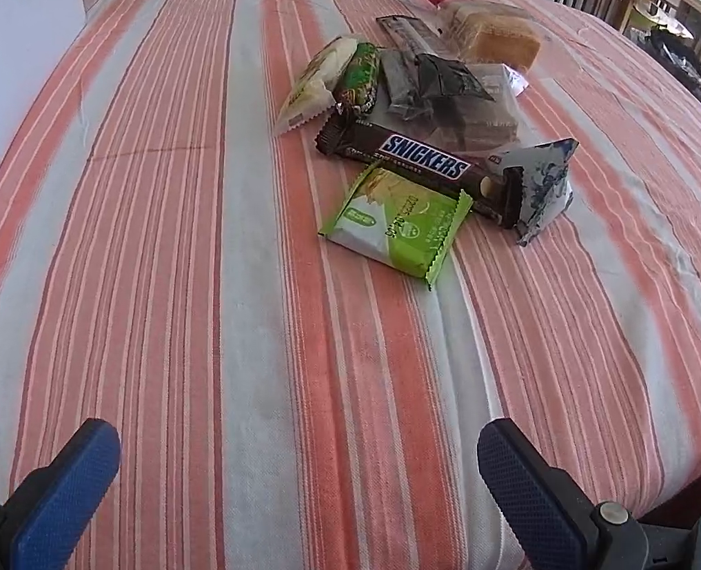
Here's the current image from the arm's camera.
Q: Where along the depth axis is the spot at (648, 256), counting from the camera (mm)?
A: Close to 220 mm.
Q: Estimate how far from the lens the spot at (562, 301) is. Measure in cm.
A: Looks like 19.1 cm.
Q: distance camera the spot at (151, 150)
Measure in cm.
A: Approximately 21.9 cm.
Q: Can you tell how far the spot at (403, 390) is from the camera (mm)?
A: The camera is 157 mm from the spot at (403, 390).
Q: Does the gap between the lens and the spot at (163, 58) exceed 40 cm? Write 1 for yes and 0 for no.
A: 0
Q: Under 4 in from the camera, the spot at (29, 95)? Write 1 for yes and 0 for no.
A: 0
